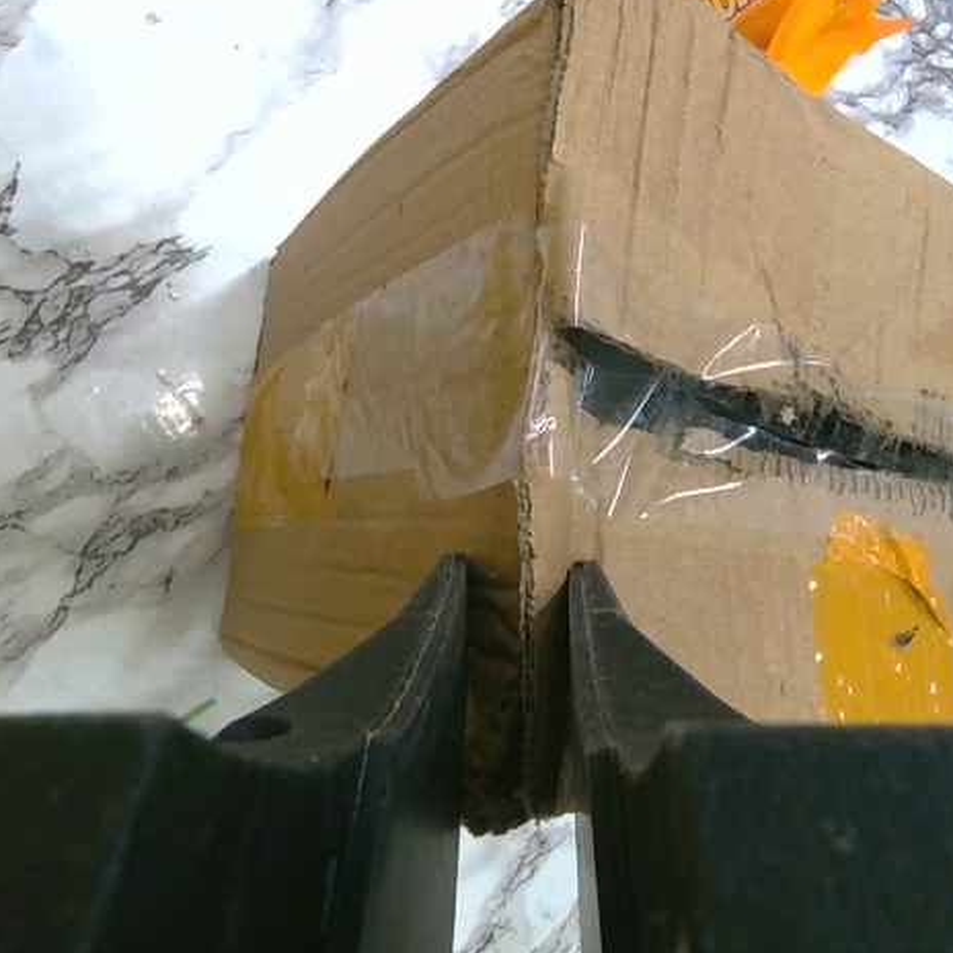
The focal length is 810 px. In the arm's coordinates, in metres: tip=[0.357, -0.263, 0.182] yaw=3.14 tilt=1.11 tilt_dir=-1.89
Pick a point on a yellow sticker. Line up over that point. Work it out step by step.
Yellow sticker: pixel (886, 639)
Where the gripper would land: (521, 577)
Offset right in the picture ≈ 0.090 m
Offset up in the picture ≈ -0.014 m
Picture right, in the arm's axes = (cos(yaw), sin(yaw)) = (cos(3.14), sin(3.14)) = (-1.000, 0.002)
Picture up, in the arm's axes = (-sin(yaw), cos(yaw)) = (-0.002, -1.000)
Move = offset right × picture right + offset up × picture up = 0.090 × (-1.000, 0.002) + (-0.014) × (-0.002, -1.000) = (-0.090, 0.014) m
New position = tip + move = (0.357, -0.263) + (-0.090, 0.014) = (0.267, -0.249) m
Length of the move = √((-0.090)² + 0.014²) = 0.091 m
Lined up before moving (within 0.02 m)? 0.091 ≥ 0.02, so no
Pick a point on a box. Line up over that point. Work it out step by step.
Box: pixel (635, 313)
Where the gripper would land: (521, 577)
Offset right in the picture ≈ 0.014 m
Offset up in the picture ≈ 0.048 m
Picture right, in the arm's axes = (cos(yaw), sin(yaw)) = (cos(3.14), sin(3.14)) = (-1.000, 0.002)
Picture up, in the arm's axes = (-sin(yaw), cos(yaw)) = (-0.002, -1.000)
Move = offset right × picture right + offset up × picture up = 0.014 × (-1.000, 0.002) + 0.048 × (-0.002, -1.000) = (-0.014, -0.048) m
New position = tip + move = (0.357, -0.263) + (-0.014, -0.048) = (0.343, -0.311) m
Length of the move = √((-0.014)² + (-0.048)²) = 0.050 m
Lined up before moving (within 0.02 m)? 0.050 ≥ 0.02, so no
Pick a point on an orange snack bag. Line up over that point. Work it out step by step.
Orange snack bag: pixel (812, 19)
Where the gripper would land: (521, 577)
Offset right in the picture ≈ 0.218 m
Offset up in the picture ≈ 0.271 m
Picture right, in the arm's axes = (cos(yaw), sin(yaw)) = (cos(3.14), sin(3.14)) = (-1.000, 0.002)
Picture up, in the arm's axes = (-sin(yaw), cos(yaw)) = (-0.002, -1.000)
Move = offset right × picture right + offset up × picture up = 0.218 × (-1.000, 0.002) + 0.271 × (-0.002, -1.000) = (-0.219, -0.271) m
New position = tip + move = (0.357, -0.263) + (-0.219, -0.271) = (0.138, -0.534) m
Length of the move = √((-0.219)² + (-0.271)²) = 0.348 m
Lined up before moving (within 0.02 m)? 0.348 ≥ 0.02, so no
